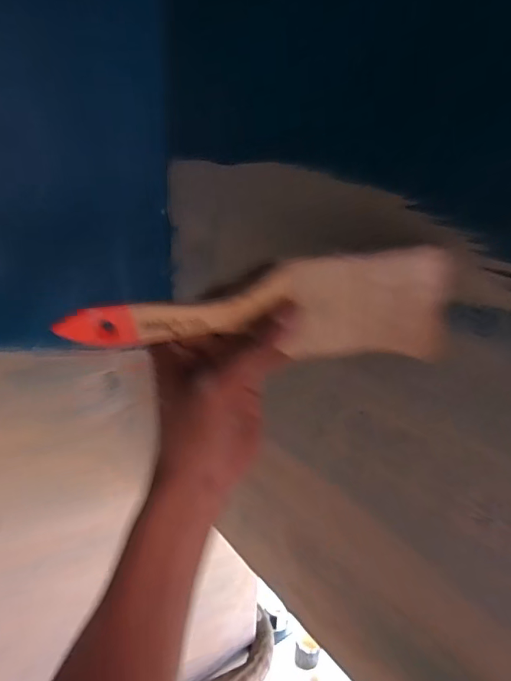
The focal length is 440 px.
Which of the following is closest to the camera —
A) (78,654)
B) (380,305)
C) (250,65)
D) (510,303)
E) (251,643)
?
(510,303)

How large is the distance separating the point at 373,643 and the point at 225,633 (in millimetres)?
527

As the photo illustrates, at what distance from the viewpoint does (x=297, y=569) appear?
413mm

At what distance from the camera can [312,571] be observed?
1.293ft

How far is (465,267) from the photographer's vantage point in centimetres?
22.1

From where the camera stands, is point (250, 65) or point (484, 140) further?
point (250, 65)

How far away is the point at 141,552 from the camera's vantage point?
0.258 metres

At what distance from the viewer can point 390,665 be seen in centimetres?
33.8

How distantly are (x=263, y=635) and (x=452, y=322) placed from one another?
2.682ft

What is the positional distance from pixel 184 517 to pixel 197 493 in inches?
0.64

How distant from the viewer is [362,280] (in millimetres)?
227

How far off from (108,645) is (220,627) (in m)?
0.590

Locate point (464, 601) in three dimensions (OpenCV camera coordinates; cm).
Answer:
(12.6, 15.8, 26.5)

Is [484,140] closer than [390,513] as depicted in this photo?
Yes

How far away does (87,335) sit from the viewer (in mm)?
242

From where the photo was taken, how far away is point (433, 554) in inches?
10.93

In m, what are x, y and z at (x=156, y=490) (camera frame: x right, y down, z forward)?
(-0.058, 0.087, 0.255)

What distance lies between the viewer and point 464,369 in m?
0.235

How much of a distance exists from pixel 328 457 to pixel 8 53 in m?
0.592

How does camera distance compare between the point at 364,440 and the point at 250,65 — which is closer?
the point at 364,440

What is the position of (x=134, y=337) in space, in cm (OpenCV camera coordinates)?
(-6.8, -0.2, 24.5)

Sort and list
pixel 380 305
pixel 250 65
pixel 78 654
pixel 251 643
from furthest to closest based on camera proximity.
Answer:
pixel 251 643 → pixel 250 65 → pixel 78 654 → pixel 380 305
